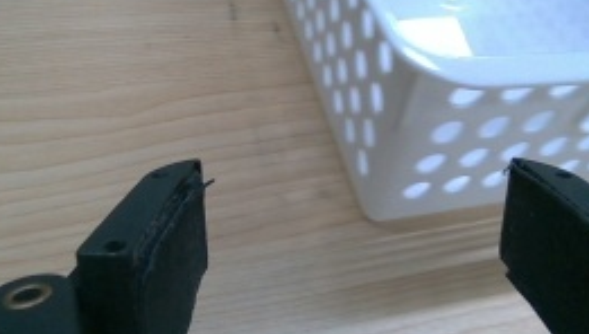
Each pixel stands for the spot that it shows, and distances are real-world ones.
Q: What's the spatial distance between the point at (292, 301) and the point at (310, 211)?
A: about 3.6 cm
Q: What's the distance from my viewpoint to the point at (301, 244)?
A: about 17.5 cm
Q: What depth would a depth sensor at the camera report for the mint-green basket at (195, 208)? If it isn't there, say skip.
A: skip
